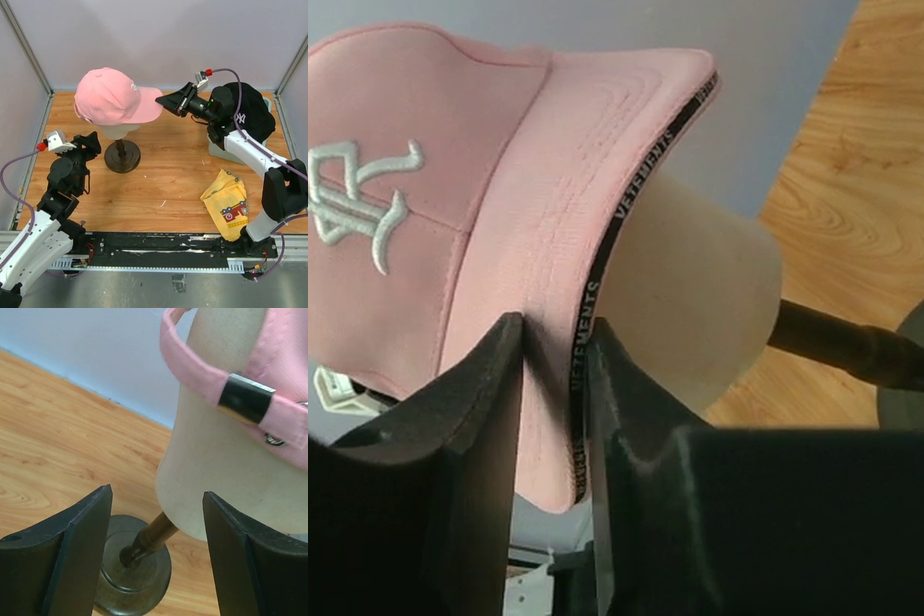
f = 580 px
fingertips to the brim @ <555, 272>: 2 cm
